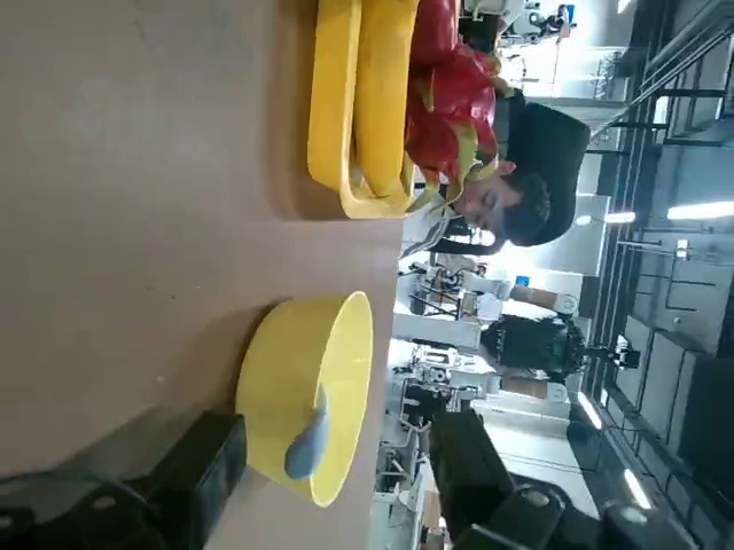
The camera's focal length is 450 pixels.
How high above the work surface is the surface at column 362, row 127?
roughly 20 mm

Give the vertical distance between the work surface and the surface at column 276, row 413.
roughly 28 mm

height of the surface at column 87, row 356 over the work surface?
roughly 0 mm

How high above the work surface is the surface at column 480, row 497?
roughly 116 mm

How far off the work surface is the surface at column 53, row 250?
roughly 0 mm

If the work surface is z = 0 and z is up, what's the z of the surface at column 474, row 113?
roughly 100 mm

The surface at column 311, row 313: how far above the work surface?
roughly 32 mm

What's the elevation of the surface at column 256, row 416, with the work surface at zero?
roughly 17 mm

